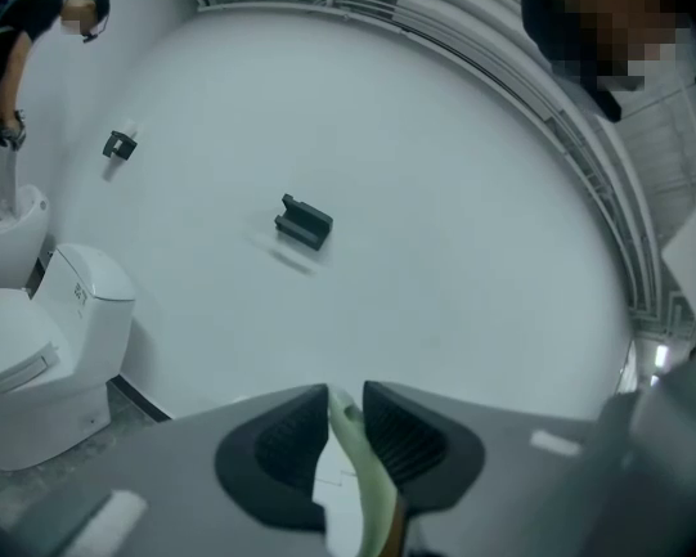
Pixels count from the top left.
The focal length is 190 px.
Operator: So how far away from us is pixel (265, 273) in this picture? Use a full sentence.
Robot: Pixel (265, 273) has a depth from the camera of 0.636 meters.
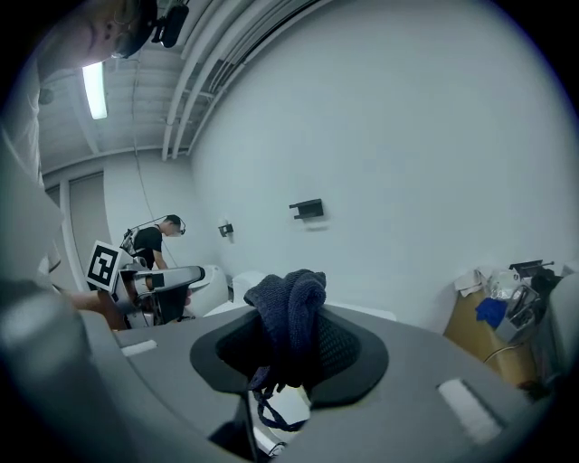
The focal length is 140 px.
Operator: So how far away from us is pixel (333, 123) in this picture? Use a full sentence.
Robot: Pixel (333, 123) has a depth from the camera of 0.581 meters.
